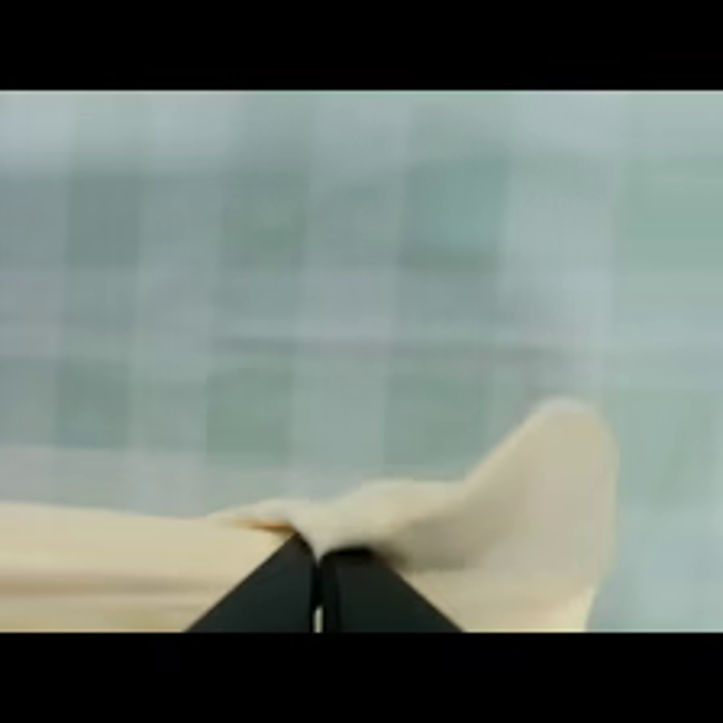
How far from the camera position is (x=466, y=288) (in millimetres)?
279

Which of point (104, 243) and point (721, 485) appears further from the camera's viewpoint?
point (104, 243)

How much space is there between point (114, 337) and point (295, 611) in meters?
0.213

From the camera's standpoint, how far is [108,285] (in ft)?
1.070

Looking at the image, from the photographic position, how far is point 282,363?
0.302 metres

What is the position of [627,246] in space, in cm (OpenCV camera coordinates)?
(11.1, -5.5, 26.2)

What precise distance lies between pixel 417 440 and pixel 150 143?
0.564ft

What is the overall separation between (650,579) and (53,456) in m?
0.249

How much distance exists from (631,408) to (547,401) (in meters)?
0.028

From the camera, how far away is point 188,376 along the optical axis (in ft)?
1.033

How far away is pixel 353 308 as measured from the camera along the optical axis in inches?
11.52

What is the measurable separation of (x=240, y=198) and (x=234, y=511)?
0.130m

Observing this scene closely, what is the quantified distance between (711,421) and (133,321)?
0.750 feet

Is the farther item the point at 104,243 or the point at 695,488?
the point at 104,243

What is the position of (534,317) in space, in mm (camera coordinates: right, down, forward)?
(81, -31, 272)

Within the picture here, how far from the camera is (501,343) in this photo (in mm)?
275

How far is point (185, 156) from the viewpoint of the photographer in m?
0.315

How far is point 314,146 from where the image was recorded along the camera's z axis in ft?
0.977

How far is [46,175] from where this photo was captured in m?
0.336

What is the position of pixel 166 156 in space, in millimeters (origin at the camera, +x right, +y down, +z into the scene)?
(-63, -106, 318)

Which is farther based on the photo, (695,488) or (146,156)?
(146,156)
